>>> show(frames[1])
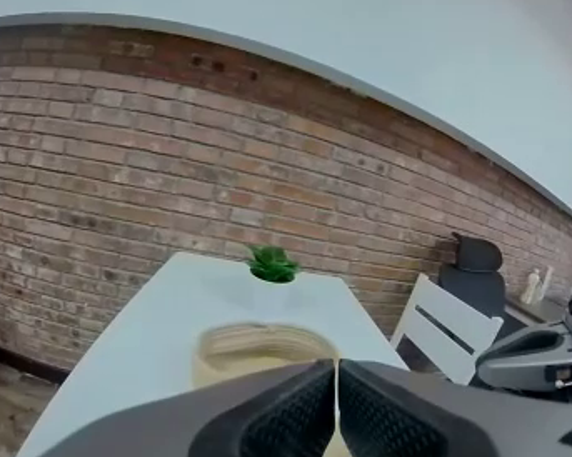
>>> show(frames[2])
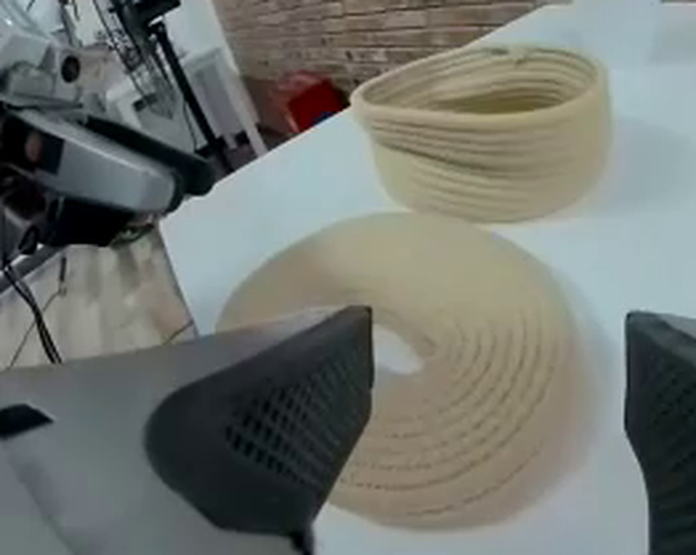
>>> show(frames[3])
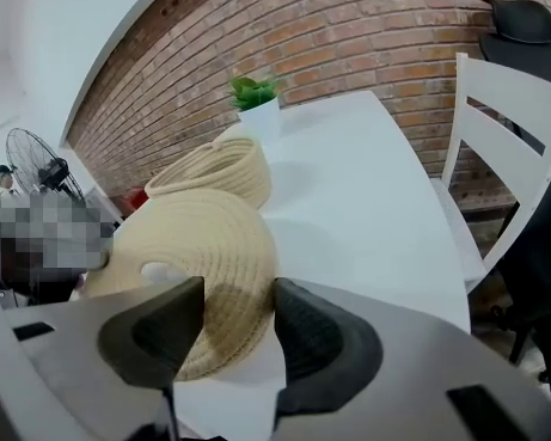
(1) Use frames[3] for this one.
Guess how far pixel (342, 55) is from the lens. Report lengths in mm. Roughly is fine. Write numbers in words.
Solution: Four hundred seventy-eight millimetres.
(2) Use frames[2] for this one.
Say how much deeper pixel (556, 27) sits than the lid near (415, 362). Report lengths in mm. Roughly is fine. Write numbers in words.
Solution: Two hundred eighty-seven millimetres.
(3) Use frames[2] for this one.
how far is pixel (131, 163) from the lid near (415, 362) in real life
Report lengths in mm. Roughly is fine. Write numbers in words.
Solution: One hundred seventy-eight millimetres.
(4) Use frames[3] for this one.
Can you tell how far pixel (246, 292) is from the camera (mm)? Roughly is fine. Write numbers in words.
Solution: One hundred four millimetres.
